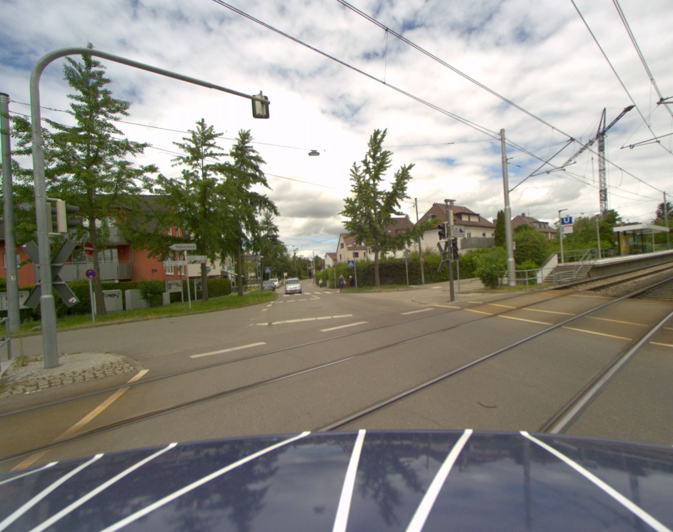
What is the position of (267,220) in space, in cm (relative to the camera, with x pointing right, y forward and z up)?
(-700, 3354, 469)

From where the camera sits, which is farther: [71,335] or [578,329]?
[71,335]

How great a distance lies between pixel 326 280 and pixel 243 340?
1717 inches

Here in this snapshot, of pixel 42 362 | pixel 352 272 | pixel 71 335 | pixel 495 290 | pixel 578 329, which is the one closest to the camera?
pixel 578 329

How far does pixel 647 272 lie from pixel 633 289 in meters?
13.7

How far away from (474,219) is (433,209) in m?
6.48

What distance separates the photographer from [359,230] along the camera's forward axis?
94.9 ft

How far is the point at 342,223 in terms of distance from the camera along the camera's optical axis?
2913 cm

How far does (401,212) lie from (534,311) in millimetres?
17363

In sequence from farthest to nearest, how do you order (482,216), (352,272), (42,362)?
(482,216), (352,272), (42,362)

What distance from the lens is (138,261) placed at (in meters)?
26.6

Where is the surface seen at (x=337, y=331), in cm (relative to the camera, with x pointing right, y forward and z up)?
(6, 851, -177)

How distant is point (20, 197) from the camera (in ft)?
46.8

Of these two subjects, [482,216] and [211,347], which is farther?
[482,216]

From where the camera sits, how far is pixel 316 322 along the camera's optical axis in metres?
10.2

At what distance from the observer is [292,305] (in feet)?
60.4

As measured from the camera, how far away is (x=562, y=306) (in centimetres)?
968

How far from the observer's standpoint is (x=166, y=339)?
9.63 meters

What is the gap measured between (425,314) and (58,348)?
36.3ft

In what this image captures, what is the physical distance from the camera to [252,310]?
1712 cm

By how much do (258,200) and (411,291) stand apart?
14196 millimetres

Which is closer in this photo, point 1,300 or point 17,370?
point 17,370

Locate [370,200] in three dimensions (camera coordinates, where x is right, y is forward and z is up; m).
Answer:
(2.77, 24.30, 5.02)
